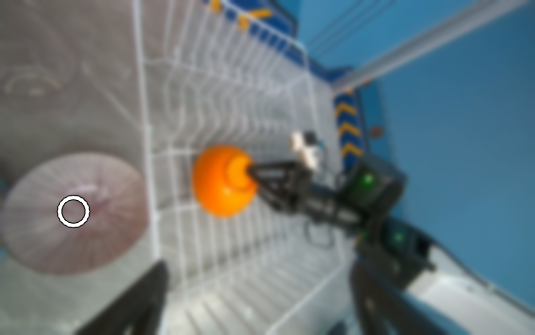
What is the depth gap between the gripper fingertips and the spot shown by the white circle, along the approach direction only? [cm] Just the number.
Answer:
11.9
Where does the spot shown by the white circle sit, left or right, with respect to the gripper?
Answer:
left
